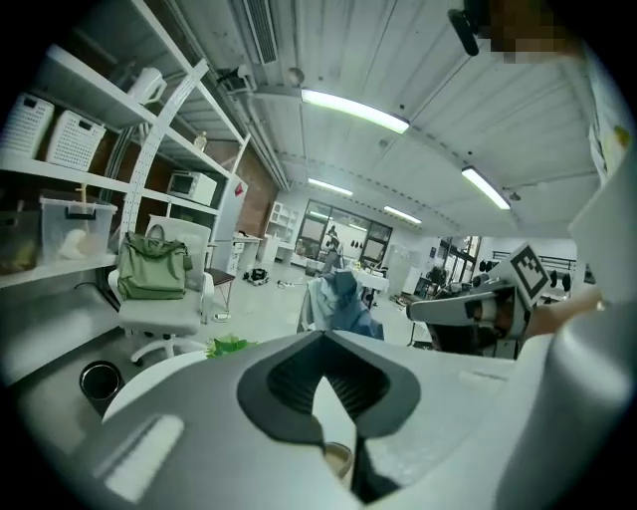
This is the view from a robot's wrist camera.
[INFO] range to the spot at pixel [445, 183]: 7.1 ft
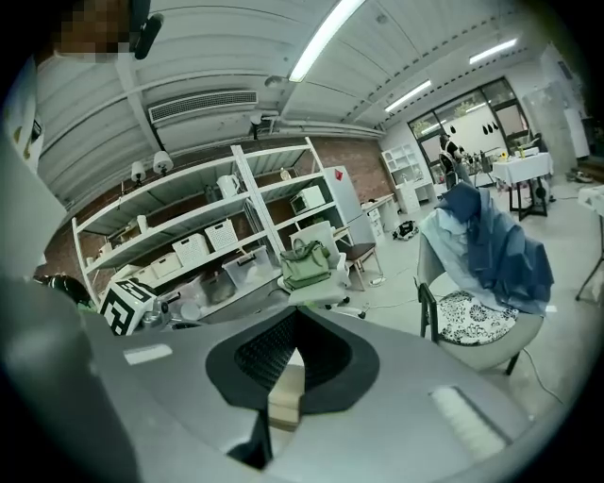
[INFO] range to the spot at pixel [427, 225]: 1.7 ft
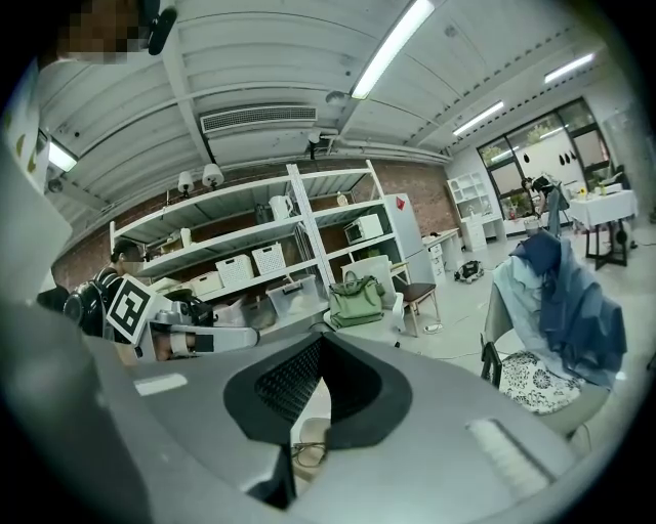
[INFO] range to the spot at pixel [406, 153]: 8.2 ft
